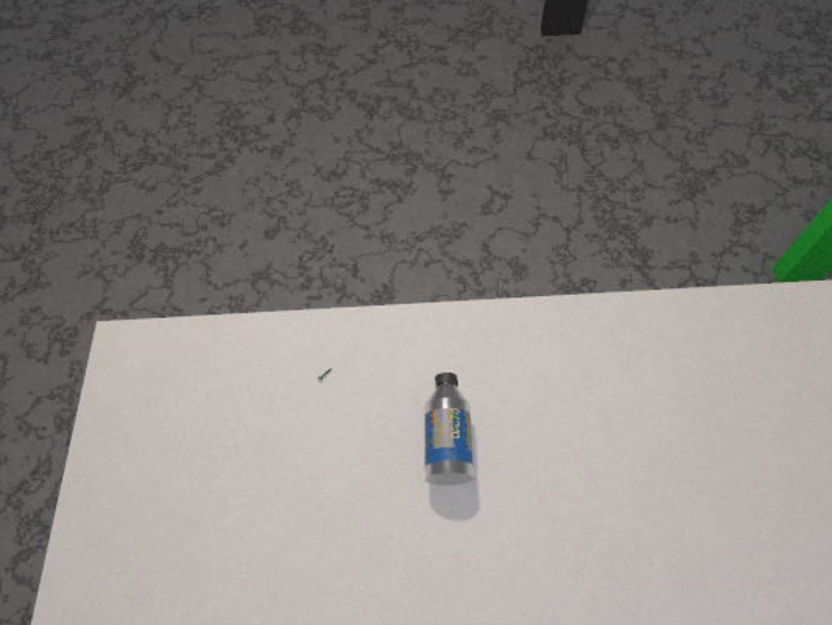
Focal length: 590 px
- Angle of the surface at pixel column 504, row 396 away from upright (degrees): 90 degrees
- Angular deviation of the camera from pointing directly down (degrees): 31 degrees
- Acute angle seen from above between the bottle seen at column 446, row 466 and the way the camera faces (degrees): 3 degrees
